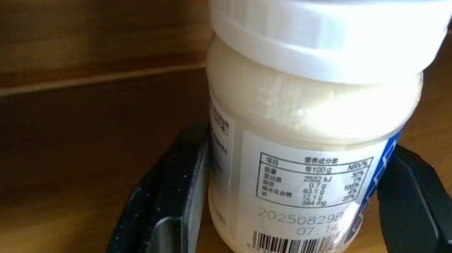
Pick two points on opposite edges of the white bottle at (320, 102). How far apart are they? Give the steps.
Real size ≈ 4.5 cm
Edges: (211, 95), (413, 109)
Size in the image = √((413 - 211)² + (109 - 95)²) = 202 px
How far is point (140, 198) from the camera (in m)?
0.074
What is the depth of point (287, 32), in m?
0.062
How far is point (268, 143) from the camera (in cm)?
7.7
